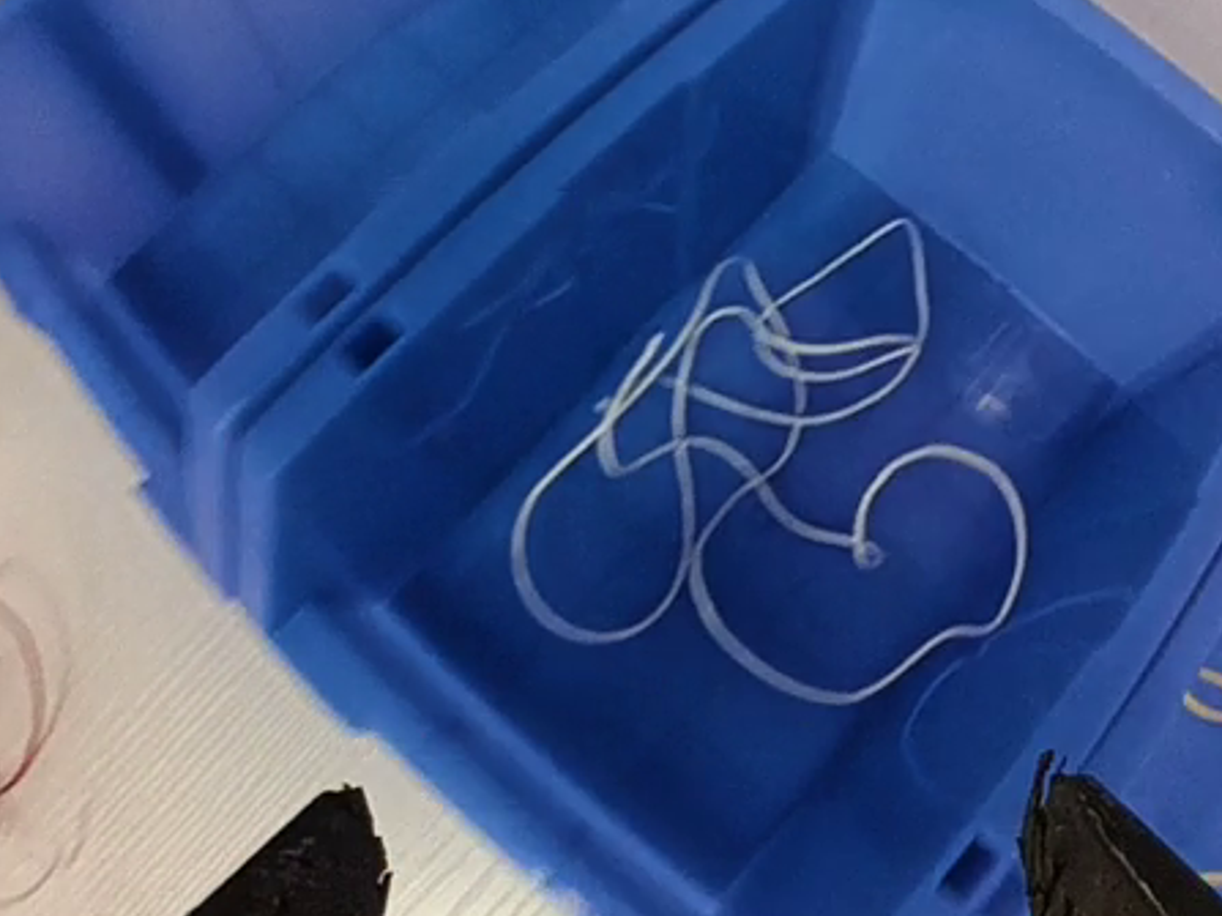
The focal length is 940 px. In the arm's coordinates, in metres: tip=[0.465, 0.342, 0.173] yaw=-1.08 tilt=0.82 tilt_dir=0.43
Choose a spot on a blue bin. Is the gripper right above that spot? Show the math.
Blue bin: at (266, 452)
Going straight down, the gripper lands at: (666, 764)
Gap right in the picture: about -0.074 m
Gap up in the picture: about 0.058 m
Picture right, in the arm's axes = (cos(yaw), sin(yaw)) = (cos(-1.08), sin(-1.08)) = (0.471, -0.882)
Picture up, in the arm's axes = (-sin(yaw), cos(yaw)) = (0.882, 0.471)
Move = gap right * picture right + gap up * picture up = -0.074 * (0.471, -0.882) + 0.058 * (0.882, 0.471) = (0.016, 0.093) m
New position = tip + move = (0.465, 0.342) + (0.016, 0.093) = (0.481, 0.435) m
Length of the move = sqrt(0.016^2 + 0.093^2) = 0.094 m
Lined up (within 0.02 m)? 0.094 >= 0.02, so no
